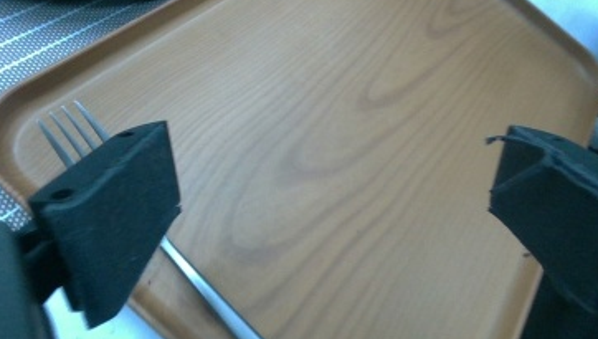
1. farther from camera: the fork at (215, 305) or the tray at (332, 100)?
the tray
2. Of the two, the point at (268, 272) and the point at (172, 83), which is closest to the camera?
the point at (268, 272)
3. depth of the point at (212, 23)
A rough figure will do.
9 inches
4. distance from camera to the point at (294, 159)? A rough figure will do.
8 inches
